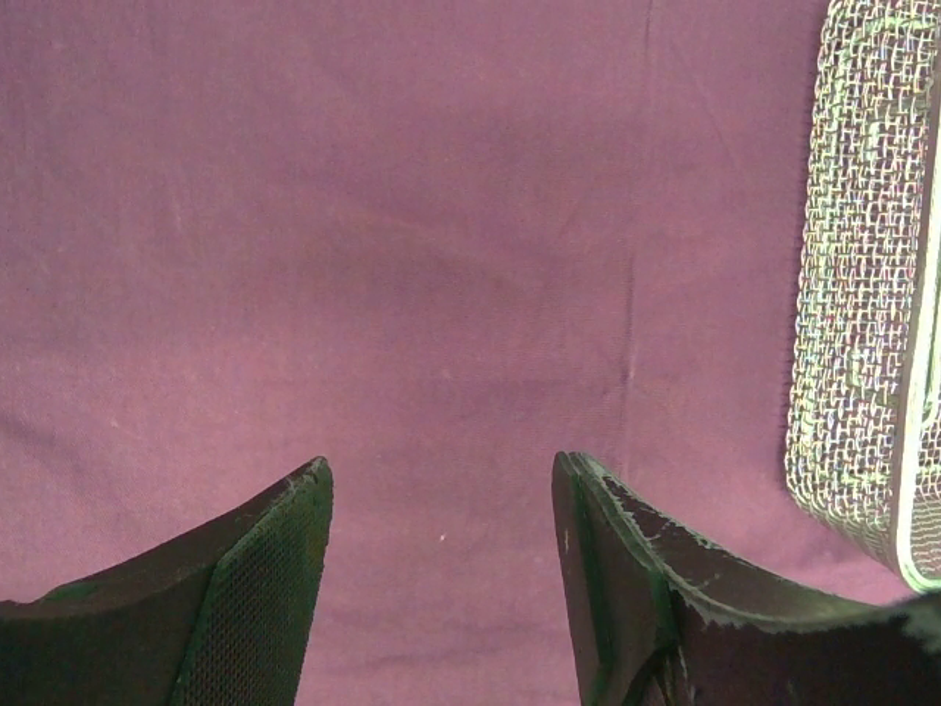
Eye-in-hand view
Measured along the approach axis, the fingertips are short of the fabric @ column 387, row 236 by 9.9 cm.
With respect to the fingers, the fabric @ column 387, row 236 is located on the left.
